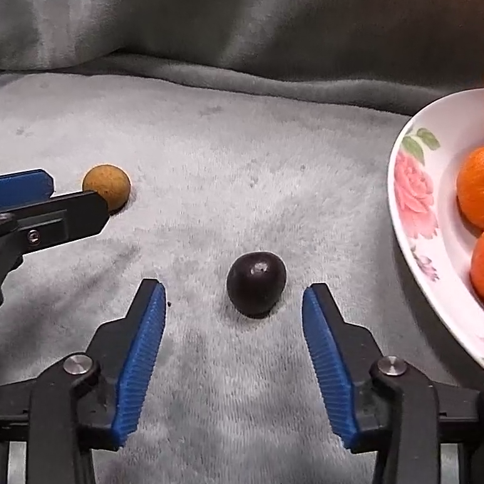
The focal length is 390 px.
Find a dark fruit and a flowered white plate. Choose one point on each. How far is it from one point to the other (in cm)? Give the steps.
Dark fruit: at (255, 283), depth ≈ 14.0 cm
Flowered white plate: at (415, 186), depth ≈ 14.7 cm
Offset in the image plane ≈ 7.6 cm
Depth offset = 14.7 − 14.0 = 0.7 cm
Straight-line distance = √(offset in the image plane² + depth offset²) = √(7.6² + 0.7²) = 7.6 cm
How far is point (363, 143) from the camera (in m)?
0.20
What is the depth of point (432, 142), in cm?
16.4
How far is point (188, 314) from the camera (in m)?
0.15
